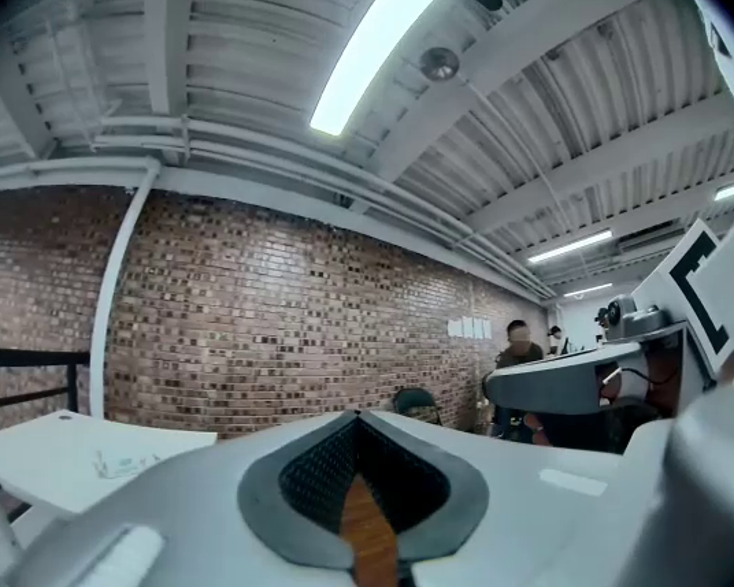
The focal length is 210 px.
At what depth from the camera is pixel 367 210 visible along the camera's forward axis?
2.310 metres

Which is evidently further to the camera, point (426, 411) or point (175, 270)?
point (426, 411)

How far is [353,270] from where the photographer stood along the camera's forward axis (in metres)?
2.002

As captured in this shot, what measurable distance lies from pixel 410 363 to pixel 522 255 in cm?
328.5

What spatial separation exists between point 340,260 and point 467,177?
169.6 cm

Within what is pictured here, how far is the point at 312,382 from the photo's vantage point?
5.002ft

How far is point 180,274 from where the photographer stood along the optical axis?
3.947 feet

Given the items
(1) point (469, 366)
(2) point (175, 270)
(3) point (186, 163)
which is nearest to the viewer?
(2) point (175, 270)

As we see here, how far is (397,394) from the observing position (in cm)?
185.4

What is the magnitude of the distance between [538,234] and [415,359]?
3.092 m

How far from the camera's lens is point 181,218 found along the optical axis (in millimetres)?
1276

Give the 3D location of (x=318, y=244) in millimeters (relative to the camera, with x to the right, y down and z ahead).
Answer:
(-446, -462, 1870)

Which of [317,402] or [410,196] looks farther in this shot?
[410,196]

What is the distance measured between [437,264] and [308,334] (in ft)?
6.340

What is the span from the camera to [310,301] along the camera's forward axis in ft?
5.553

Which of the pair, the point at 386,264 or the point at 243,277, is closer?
the point at 243,277

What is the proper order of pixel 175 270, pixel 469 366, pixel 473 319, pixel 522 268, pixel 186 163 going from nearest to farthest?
pixel 175 270 < pixel 186 163 < pixel 469 366 < pixel 473 319 < pixel 522 268

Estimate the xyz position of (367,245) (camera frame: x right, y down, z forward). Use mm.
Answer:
(9, -508, 2167)

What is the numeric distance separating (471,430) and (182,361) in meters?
3.363

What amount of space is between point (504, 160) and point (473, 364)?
2558 mm

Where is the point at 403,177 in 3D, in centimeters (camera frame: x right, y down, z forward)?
(40.2, -128.5, 213.2)

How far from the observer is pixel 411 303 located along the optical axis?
7.500 ft

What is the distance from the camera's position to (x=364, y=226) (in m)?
2.182
